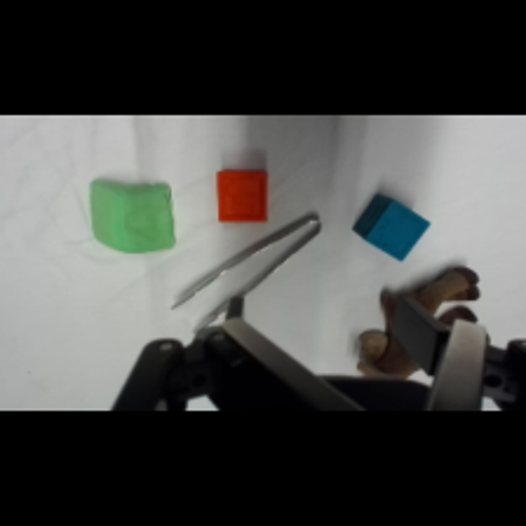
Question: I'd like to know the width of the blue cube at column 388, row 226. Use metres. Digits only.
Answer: 0.069

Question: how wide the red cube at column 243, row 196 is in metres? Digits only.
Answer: 0.053

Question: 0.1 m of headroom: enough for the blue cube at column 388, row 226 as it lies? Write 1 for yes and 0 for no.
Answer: 1

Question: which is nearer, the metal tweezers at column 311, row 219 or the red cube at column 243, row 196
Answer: red cube

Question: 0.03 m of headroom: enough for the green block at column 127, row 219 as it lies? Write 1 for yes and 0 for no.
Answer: 0

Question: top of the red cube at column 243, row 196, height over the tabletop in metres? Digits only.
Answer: 0.049

